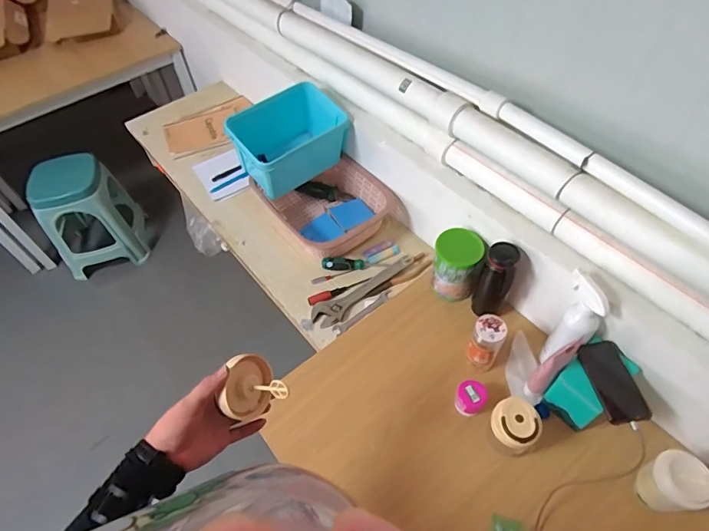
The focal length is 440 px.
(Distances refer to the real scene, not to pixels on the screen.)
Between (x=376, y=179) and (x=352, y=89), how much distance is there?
245 mm

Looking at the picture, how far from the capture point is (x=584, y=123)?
0.779 meters

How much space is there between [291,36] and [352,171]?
42.0cm

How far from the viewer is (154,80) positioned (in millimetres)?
1916

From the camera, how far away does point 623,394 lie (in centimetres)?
83.6

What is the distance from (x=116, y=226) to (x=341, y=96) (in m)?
1.303

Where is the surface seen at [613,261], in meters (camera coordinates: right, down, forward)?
(0.460, -0.007, 0.789)

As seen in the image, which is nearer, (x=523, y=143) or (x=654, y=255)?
(x=654, y=255)

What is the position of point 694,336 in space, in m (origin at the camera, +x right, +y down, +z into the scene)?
(0.551, 0.115, 0.722)

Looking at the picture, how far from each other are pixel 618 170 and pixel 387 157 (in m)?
0.530

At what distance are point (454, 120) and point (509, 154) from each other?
0.444 feet

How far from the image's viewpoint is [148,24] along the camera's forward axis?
1.886 m

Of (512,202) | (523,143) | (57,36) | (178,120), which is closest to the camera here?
(523,143)

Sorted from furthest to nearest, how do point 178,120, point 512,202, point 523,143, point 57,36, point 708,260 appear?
point 57,36 > point 178,120 > point 512,202 > point 523,143 > point 708,260

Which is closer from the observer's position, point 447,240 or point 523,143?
point 523,143

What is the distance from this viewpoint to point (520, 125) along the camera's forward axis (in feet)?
2.748

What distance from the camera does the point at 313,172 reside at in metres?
1.181

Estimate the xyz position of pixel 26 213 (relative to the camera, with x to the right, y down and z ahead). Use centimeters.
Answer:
(-165.6, -26.1, 224.3)

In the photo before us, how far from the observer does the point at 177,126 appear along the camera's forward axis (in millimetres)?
1541

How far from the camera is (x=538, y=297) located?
903mm

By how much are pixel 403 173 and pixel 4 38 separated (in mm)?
1684

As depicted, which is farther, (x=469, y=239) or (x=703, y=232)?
(x=469, y=239)

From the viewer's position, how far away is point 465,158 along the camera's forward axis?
0.957 meters
